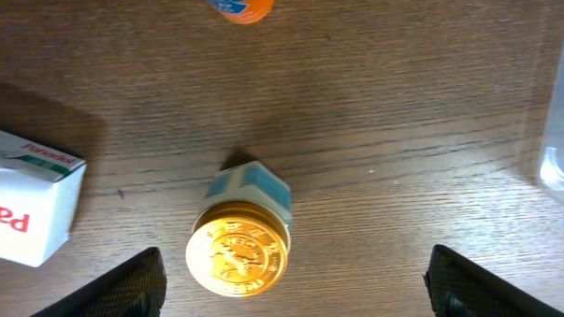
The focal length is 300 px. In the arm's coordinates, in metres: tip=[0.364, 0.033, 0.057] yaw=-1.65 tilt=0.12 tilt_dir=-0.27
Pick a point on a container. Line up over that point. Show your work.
Container: at (239, 240)
Where the gripper would land: (294, 169)
Gap right in the picture ≈ -0.021 m
Gap up in the picture ≈ -0.007 m
Picture right, in the arm's axes = (cos(yaw), sin(yaw)) = (cos(-1.65), sin(-1.65)) = (-0.079, -0.997)
Picture up, in the arm's axes = (-sin(yaw), cos(yaw)) = (0.997, -0.079)
Move = gap right · picture right + gap up · picture up = -0.021 · (-0.079, -0.997) + (-0.007) · (0.997, -0.079) = (-0.005, 0.021) m
New position = tip + move = (0.364, 0.033) + (-0.005, 0.021) = (0.359, 0.054) m
Distance to move = √((-0.005)² + 0.021²) = 0.022 m
Lined up before moving (within 0.02 m)? 0.022 ≥ 0.02, so no
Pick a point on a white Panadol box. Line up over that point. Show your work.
White Panadol box: at (40, 172)
Where the gripper would land: (294, 169)
Gap right in the picture ≈ -0.112 m
Gap up in the picture ≈ 0.008 m
Picture right, in the arm's axes = (cos(yaw), sin(yaw)) = (cos(-1.65), sin(-1.65)) = (-0.079, -0.997)
Picture up, in the arm's axes = (-sin(yaw), cos(yaw)) = (0.997, -0.079)
Move = gap right · picture right + gap up · picture up = -0.112 · (-0.079, -0.997) + 0.008 · (0.997, -0.079) = (0.017, 0.111) m
New position = tip + move = (0.364, 0.033) + (0.017, 0.111) = (0.381, 0.144) m
Distance to move = √(0.017² + 0.111²) = 0.112 m
Lined up before moving (within 0.02 m)? 0.112 ≥ 0.02, so no
